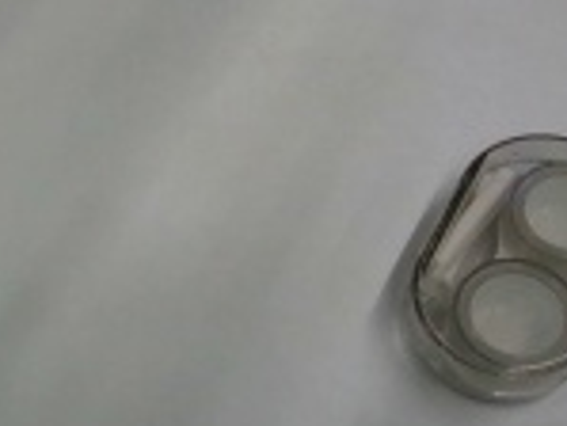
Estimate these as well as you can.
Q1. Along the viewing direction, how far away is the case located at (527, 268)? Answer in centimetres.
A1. 19.2cm

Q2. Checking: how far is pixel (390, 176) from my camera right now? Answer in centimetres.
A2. 22.5cm

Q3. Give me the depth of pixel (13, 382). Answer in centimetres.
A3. 19.7cm

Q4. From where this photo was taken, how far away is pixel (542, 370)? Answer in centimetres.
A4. 17.9cm

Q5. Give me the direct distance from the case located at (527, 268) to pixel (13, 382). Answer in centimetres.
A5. 12.4cm

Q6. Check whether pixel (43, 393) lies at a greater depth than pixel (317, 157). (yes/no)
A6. no

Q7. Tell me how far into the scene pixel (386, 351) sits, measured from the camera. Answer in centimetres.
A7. 20.0cm

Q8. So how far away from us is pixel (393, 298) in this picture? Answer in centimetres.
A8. 20.7cm

